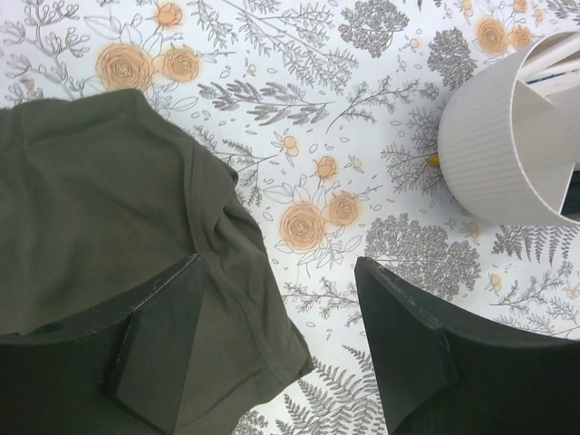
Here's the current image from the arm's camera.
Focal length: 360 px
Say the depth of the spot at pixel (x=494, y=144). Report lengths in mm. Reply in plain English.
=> The spot at pixel (x=494, y=144) is at a depth of 256 millimeters.
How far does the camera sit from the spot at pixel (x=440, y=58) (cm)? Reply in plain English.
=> The z-distance from the camera to the spot at pixel (x=440, y=58) is 34.5 centimeters.
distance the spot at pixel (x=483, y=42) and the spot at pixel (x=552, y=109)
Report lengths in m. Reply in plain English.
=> The distance of the spot at pixel (x=483, y=42) from the spot at pixel (x=552, y=109) is about 0.145 meters.
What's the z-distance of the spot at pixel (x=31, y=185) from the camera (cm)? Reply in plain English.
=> The spot at pixel (x=31, y=185) sits 22.1 centimeters from the camera.
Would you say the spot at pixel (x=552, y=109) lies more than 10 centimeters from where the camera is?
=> Yes
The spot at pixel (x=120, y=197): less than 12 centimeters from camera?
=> No
